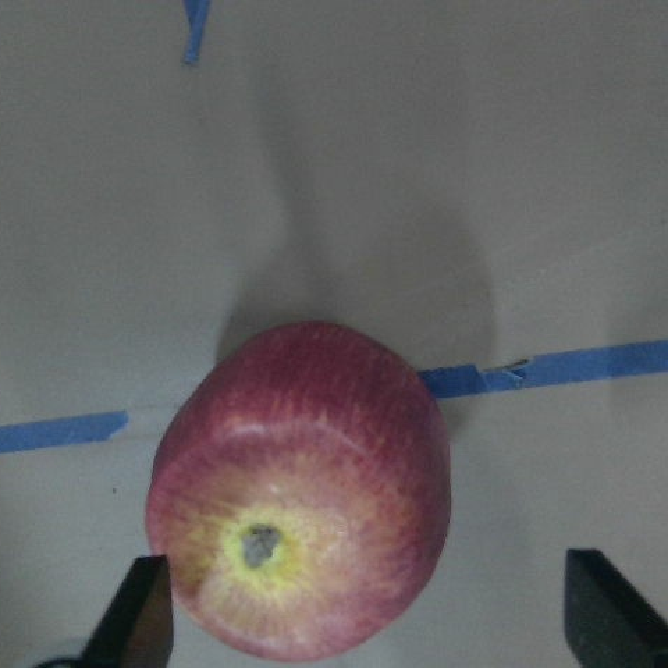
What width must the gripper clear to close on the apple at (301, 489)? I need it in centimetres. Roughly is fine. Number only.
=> 7
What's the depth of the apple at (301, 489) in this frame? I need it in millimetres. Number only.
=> 133
